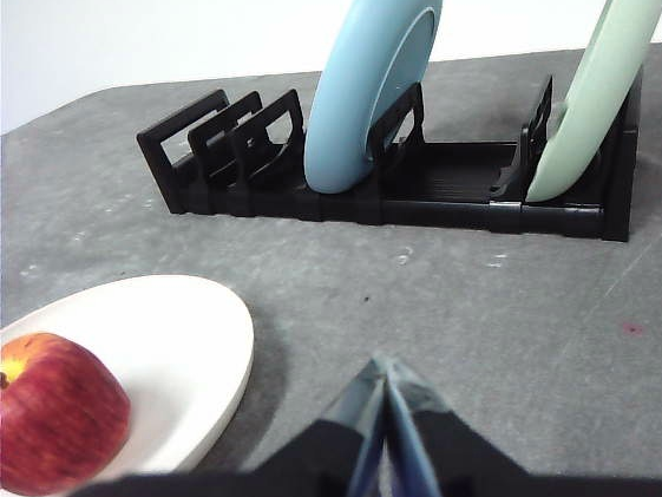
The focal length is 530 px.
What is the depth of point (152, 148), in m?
0.47
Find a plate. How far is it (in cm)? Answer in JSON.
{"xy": [178, 341], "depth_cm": 34.1}
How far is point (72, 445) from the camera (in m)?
0.24
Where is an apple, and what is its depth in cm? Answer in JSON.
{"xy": [58, 414], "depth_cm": 23.5}
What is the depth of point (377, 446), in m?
0.11
